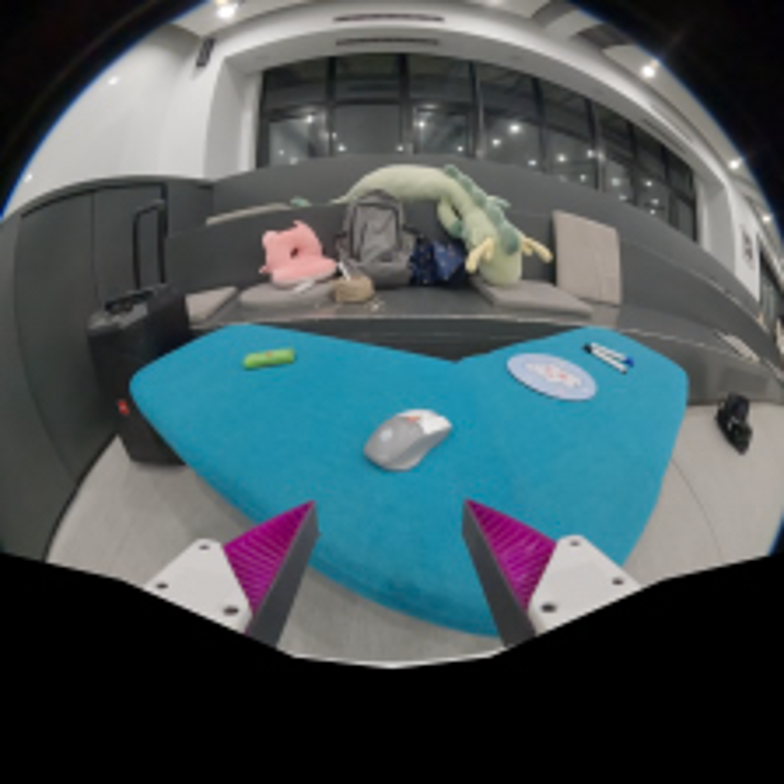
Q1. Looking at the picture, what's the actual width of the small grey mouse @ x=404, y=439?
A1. About 0.057 m.

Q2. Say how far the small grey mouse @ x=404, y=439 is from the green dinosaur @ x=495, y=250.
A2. About 1.003 m, straight-line.

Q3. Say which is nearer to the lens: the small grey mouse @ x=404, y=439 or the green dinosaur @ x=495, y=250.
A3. That would be the small grey mouse.

